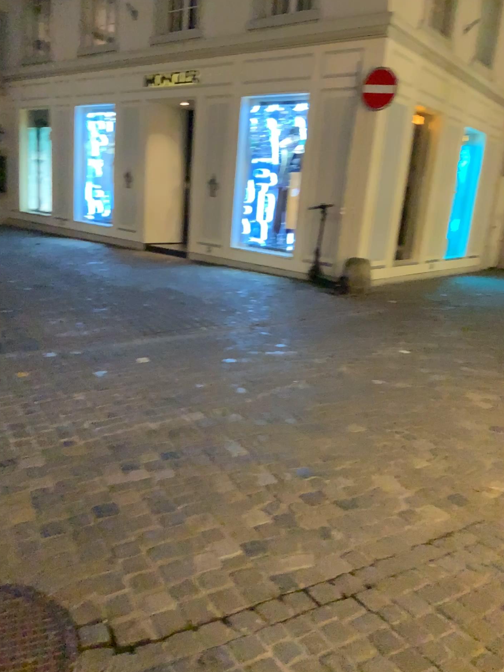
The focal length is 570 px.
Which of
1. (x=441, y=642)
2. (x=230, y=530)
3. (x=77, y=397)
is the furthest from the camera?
(x=77, y=397)

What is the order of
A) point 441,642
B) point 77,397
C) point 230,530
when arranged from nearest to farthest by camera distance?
point 441,642
point 230,530
point 77,397

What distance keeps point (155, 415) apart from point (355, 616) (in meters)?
1.77

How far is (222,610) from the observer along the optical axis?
189cm

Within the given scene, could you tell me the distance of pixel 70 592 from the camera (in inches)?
75.5

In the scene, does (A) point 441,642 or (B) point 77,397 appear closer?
(A) point 441,642

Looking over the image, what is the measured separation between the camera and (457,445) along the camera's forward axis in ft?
10.8

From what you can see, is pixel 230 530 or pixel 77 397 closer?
pixel 230 530

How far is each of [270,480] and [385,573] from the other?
2.49ft

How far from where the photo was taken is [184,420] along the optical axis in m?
3.31

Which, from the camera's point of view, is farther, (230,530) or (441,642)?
(230,530)

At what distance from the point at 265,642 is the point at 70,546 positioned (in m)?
0.83

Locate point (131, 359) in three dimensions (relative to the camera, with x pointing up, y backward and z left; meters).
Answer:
(-0.18, -4.35, 0.92)

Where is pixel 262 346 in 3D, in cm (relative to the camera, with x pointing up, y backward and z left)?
(-9, -496, -9)

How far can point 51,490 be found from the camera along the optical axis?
97.2 inches

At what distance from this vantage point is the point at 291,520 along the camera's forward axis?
7.92 ft

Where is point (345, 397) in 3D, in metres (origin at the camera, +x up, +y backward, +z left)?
(-0.42, -3.89, -0.64)

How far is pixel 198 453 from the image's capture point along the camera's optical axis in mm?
2931

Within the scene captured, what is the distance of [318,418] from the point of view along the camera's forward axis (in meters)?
3.50

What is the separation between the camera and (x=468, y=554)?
7.47ft

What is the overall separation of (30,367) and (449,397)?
2979 mm

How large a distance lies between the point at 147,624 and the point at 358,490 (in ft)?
4.03

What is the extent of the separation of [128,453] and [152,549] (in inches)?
30.5
